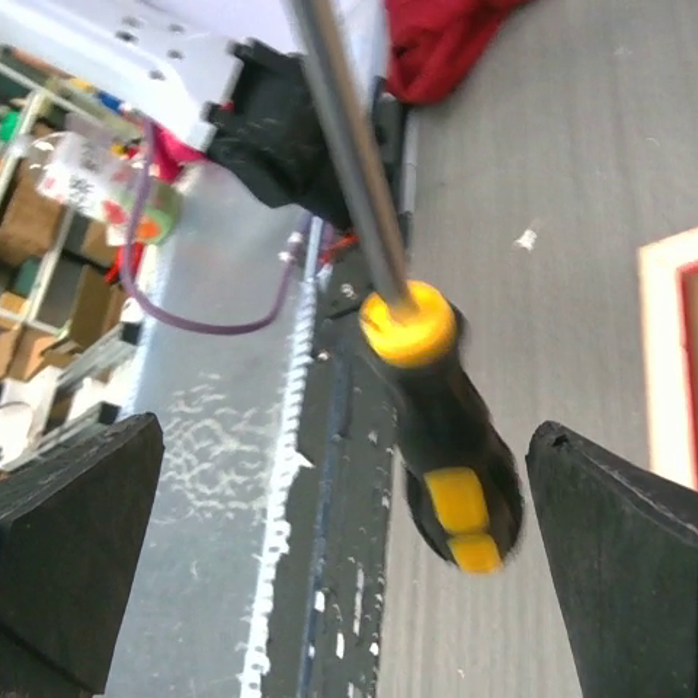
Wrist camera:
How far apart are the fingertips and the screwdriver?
Estimated at 3.2 cm.
